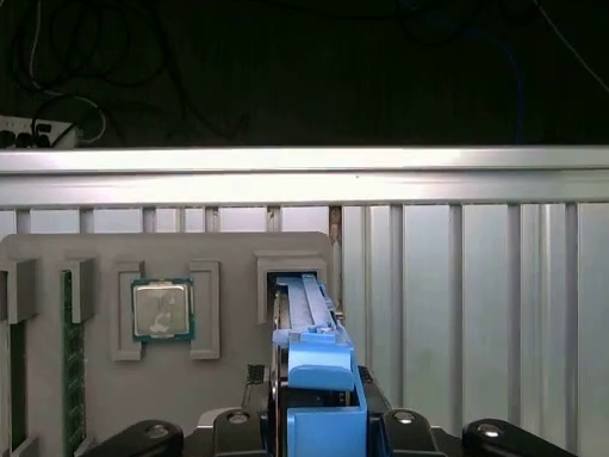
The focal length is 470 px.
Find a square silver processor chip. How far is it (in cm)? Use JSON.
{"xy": [162, 309], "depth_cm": 28.1}
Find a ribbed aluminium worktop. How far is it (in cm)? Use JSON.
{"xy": [503, 327], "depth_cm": 31.2}
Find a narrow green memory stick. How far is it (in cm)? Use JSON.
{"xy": [73, 356], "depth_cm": 27.4}
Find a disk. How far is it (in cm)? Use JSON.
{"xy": [314, 351], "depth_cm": 13.9}
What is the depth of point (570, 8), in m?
1.157
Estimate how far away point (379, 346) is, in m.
0.308
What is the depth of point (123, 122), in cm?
111.8
